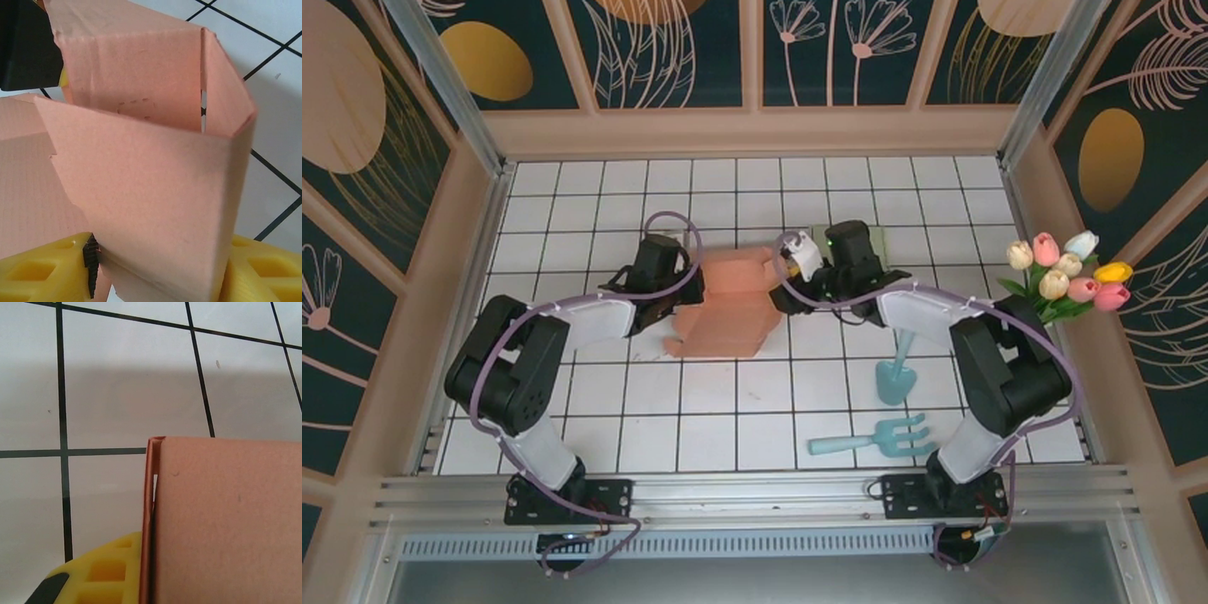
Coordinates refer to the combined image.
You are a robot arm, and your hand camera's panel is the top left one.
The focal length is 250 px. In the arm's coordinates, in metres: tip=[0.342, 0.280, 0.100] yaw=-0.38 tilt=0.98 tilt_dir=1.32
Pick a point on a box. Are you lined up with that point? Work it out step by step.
Box: pixel (146, 170)
Spot straight below the gripper: (151, 245)
Error right in the image ≈ 0.008 m (measured in the arm's xy plane; from this camera angle, the point appears left of the landing spot)
Error up in the image ≈ 0.010 m
Image right, in the arm's axes = (cos(yaw), sin(yaw)) = (cos(-0.38), sin(-0.38)) = (0.929, -0.371)
Image up, in the arm's axes = (-sin(yaw), cos(yaw)) = (0.371, 0.929)
Move = error right × image right + error up × image up = 0.008 × (0.929, -0.371) + 0.010 × (0.371, 0.929) = (0.011, 0.006) m
New position = tip + move = (0.342, 0.280) + (0.011, 0.006) = (0.353, 0.286) m
Length of the move = √(0.011² + 0.006²) = 0.013 m
Lined up (within 0.02 m)? 0.013 < 0.02, so yes
